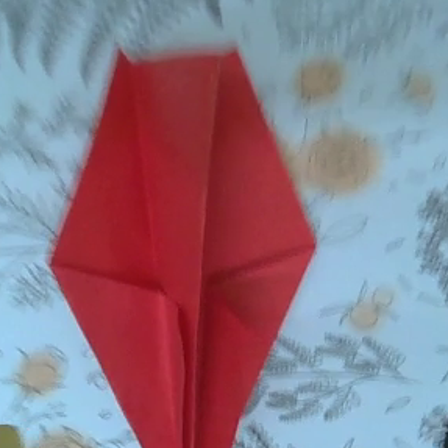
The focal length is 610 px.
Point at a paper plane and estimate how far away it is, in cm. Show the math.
Pixel: (184, 258)
Opposite edges: (53, 247), (283, 322)
Size in pixels = √((283 - 53)² + (322 - 247)²) = 242 px
Actual size ≈ 10.2 cm
Distance = focal length × actual size / size in pixels = 610 × 10.2 / 242 = 25.7 cm
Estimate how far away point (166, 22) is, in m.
0.279
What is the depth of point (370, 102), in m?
0.274
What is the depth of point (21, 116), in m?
0.270
